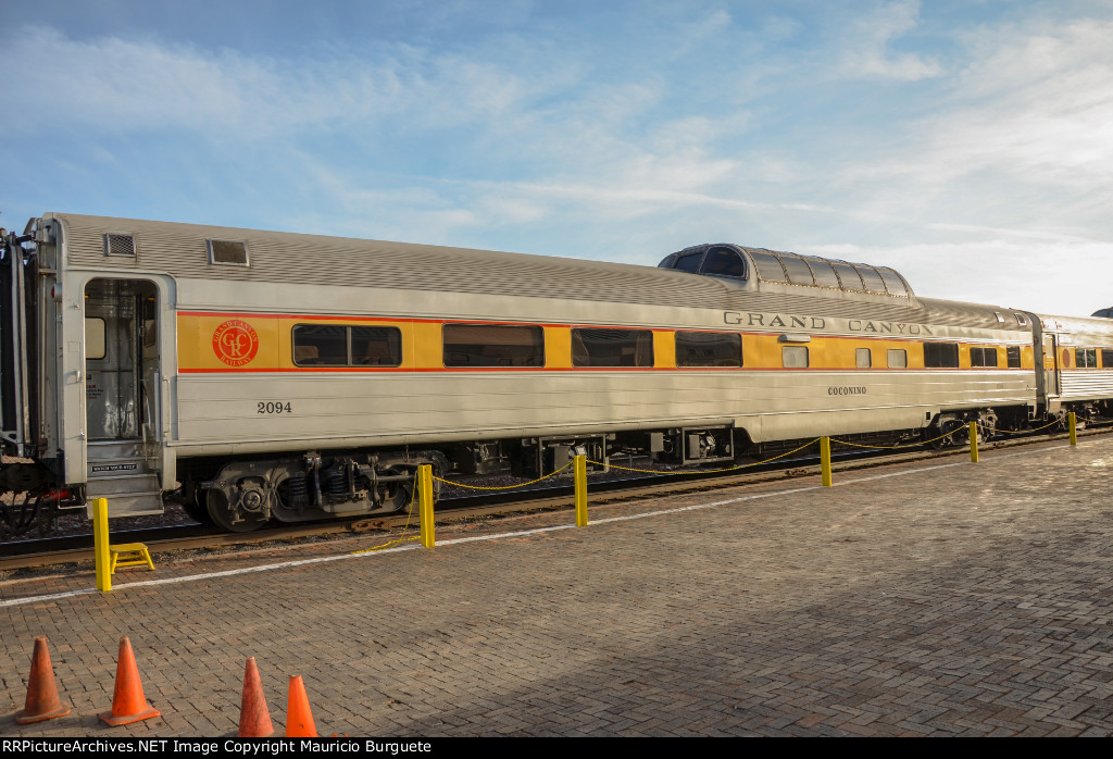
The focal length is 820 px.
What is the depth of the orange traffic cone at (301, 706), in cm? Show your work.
Endpoints: (299, 675), (299, 737)
True size ≈ 30.1 cm
Apparent size = 737 - 675 = 62 px
Depth = focal length * true size / apparent size = 820 * 30.1 / 62 = 398.1 cm
